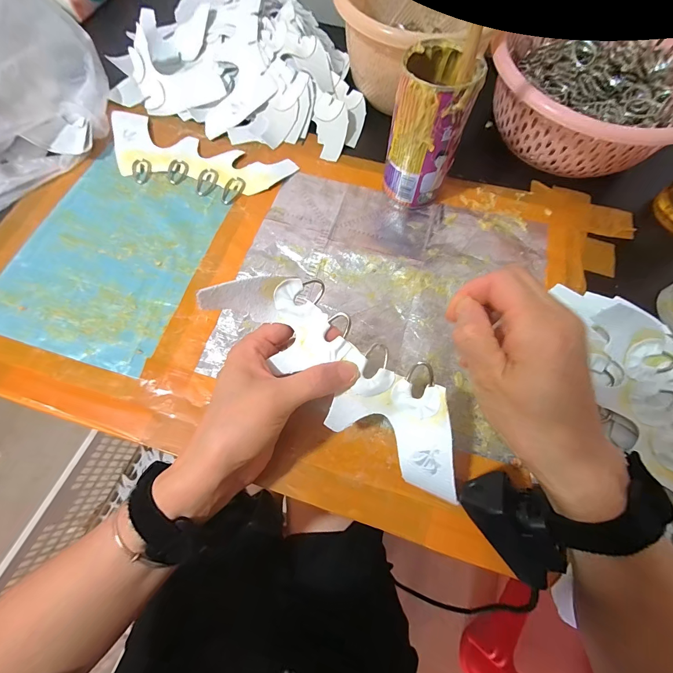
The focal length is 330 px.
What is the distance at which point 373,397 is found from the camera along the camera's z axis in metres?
0.232

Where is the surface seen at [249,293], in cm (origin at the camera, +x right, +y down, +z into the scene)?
(-5.8, -2.8, 21.8)

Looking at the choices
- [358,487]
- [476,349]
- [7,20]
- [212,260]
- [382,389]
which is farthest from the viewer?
[7,20]

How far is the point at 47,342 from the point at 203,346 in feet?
0.455

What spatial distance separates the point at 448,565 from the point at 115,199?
95.7 centimetres

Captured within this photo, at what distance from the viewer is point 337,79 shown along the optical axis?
15.55 inches

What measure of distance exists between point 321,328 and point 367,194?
8.19 inches

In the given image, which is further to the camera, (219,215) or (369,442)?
(219,215)

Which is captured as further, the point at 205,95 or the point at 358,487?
the point at 205,95

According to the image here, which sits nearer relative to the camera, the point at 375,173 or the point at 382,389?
the point at 382,389

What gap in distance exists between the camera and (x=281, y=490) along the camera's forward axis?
0.834 feet

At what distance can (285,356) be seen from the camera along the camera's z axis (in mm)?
235

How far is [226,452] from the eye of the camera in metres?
0.197

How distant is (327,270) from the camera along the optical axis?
32.5 cm

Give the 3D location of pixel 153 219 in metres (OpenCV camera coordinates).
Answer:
(-0.192, -0.123, 0.347)

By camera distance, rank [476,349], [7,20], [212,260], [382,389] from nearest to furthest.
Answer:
[476,349] < [382,389] < [212,260] < [7,20]

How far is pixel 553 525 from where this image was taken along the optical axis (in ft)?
0.663

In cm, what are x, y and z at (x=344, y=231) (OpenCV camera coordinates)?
(0.9, -10.7, 34.0)

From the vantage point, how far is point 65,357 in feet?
0.954

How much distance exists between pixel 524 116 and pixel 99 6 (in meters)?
0.614

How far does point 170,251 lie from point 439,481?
1.051ft

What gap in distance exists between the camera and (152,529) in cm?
20.4

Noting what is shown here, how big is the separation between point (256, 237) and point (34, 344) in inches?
8.63
